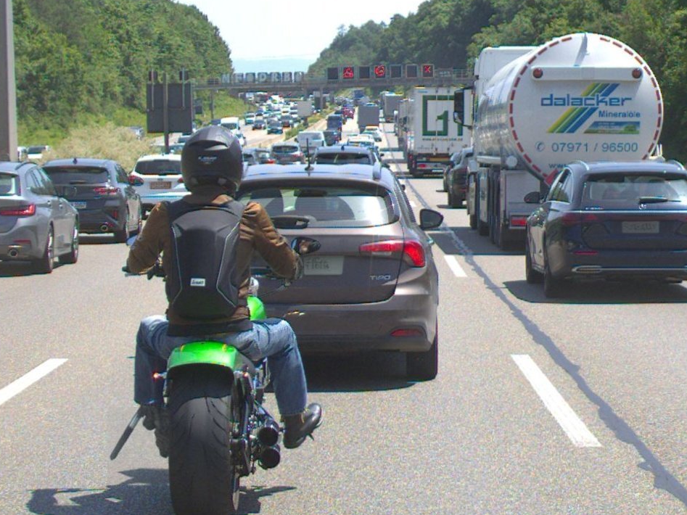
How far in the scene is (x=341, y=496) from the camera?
37.3 ft

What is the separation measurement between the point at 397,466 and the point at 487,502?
1526 mm

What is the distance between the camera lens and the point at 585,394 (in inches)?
640

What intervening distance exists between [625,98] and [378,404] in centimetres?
2255

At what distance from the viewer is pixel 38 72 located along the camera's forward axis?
5511cm

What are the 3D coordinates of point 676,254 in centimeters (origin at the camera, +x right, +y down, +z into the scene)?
(341, -3, 2541)

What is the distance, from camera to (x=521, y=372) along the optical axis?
1774 centimetres

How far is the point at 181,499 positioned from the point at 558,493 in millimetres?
2267

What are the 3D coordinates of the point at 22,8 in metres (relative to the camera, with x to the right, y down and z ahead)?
(-7.03, -5.41, 54.44)

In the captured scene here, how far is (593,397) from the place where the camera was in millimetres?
16020

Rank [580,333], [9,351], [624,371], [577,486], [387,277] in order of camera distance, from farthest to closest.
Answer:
1. [580,333]
2. [9,351]
3. [624,371]
4. [387,277]
5. [577,486]

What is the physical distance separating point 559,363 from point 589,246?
6958 millimetres

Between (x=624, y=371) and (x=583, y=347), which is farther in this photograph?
(x=583, y=347)

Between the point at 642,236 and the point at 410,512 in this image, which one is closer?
the point at 410,512

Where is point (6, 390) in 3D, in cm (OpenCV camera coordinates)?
(-222, 87, 1646)

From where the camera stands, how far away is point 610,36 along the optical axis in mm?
37578

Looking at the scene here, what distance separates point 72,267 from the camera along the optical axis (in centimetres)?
3268

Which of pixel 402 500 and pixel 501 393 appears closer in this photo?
pixel 402 500

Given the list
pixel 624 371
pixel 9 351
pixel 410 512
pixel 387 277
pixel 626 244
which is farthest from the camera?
pixel 626 244

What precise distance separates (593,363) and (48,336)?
203 inches

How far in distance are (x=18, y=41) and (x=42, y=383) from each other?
38044 mm

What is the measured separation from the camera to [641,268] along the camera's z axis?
2539cm

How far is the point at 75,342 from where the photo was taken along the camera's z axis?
66.8ft
